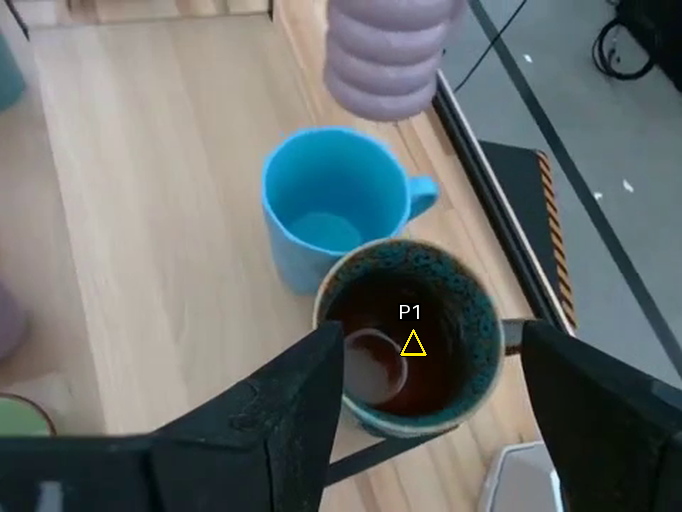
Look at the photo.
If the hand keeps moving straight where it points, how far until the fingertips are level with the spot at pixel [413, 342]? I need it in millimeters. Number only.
180
